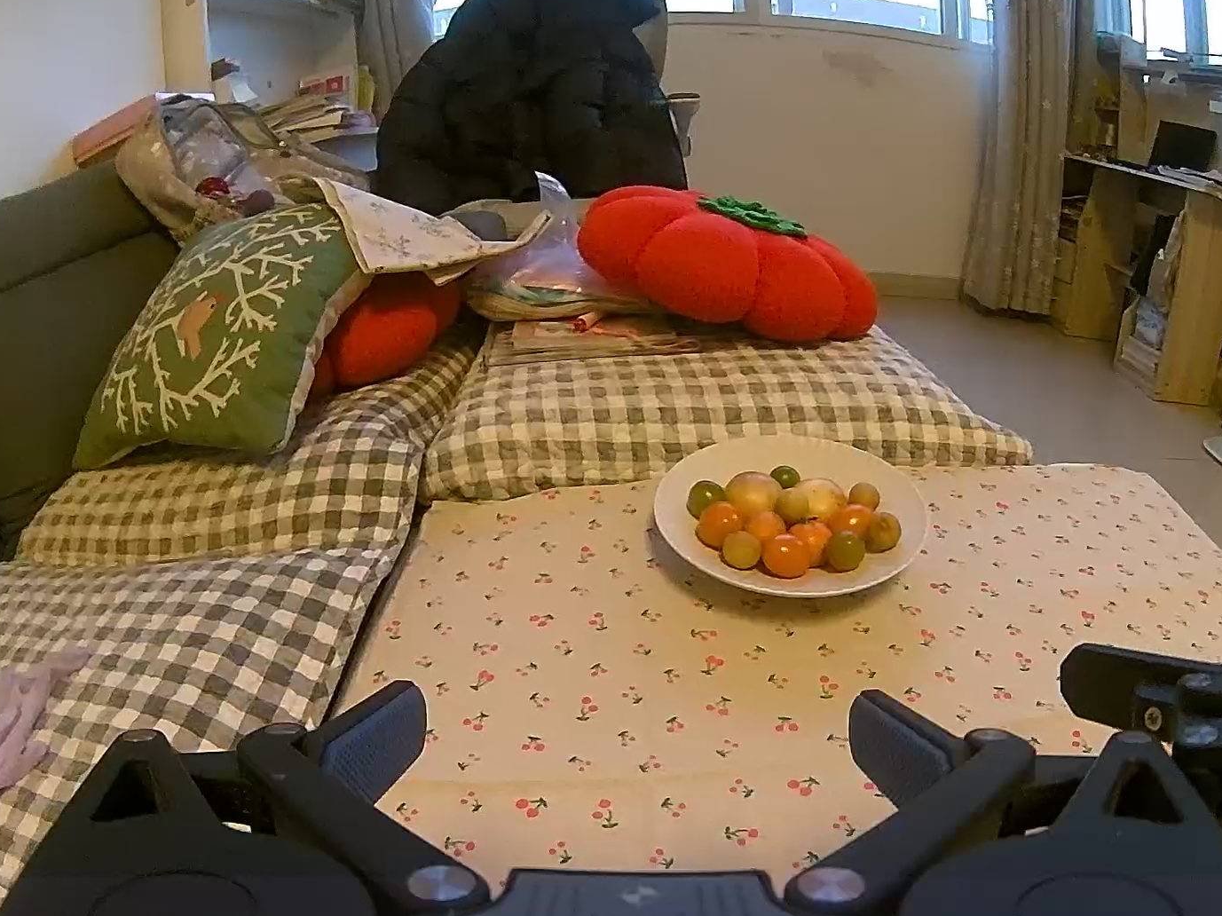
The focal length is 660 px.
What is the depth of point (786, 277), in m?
0.655
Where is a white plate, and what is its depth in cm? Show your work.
Location: (817, 458)
Endpoints: (654, 503), (927, 529)
Size in pixels = sqrt((927 - 654)^2 + (529 - 503)^2) = 274 px
Real size ≈ 21.2 cm
Distance from the camera = focal length * real size / size in pixels = 660 * 21.2 / 274 = 51.1 cm
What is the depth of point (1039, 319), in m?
2.217
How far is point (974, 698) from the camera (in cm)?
38.4
